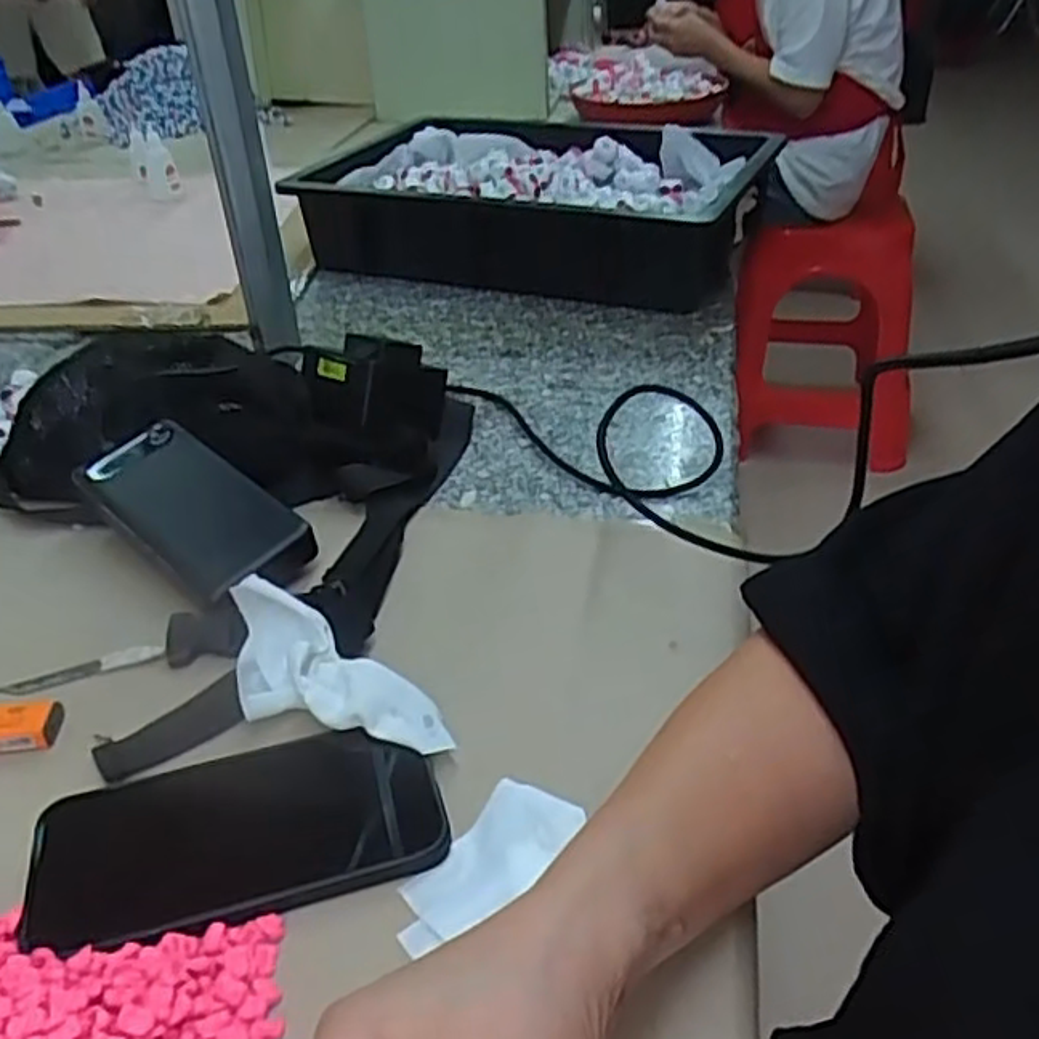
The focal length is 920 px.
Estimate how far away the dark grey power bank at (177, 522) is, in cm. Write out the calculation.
Opposite edges: (117, 447), (257, 573)
Actual size ~ 11.2 cm
Size in the image = sqrt((257 - 117)**2 + (573 - 447)**2) = 188 px
Depth = focal length * actual size / size in the image = 920 * 11.2 / 188 = 54.8 cm
